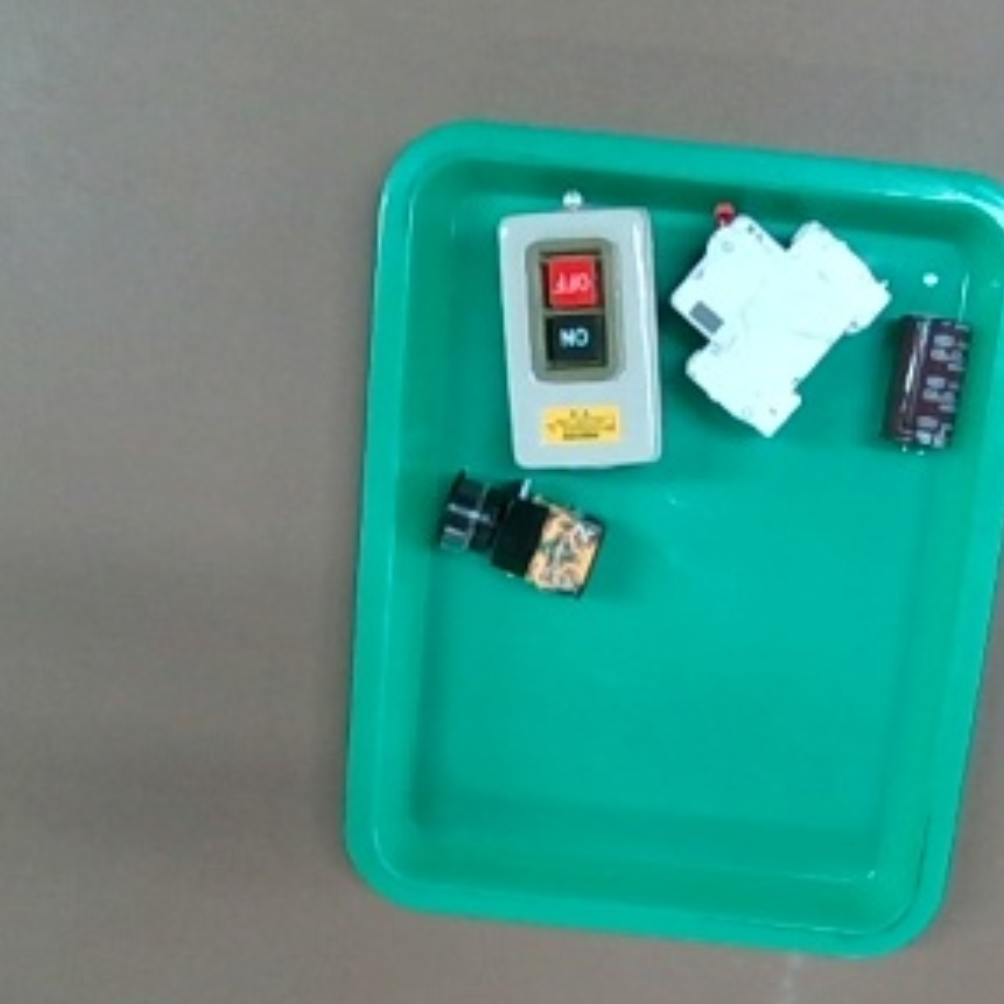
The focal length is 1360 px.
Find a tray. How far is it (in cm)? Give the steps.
Pixel: (708, 750)
Opposite edges: (637, 933), (721, 147)
Size in pixels = sqrt((721 - 637)^2 + (933 - 147)^2) = 790 px
True size ≈ 33.1 cm
Depth = focal length * true size / size in pixels = 1360 * 33.1 / 790 = 57.0 cm
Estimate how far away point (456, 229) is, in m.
0.551
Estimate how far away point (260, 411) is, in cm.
57.8
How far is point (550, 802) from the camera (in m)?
0.616
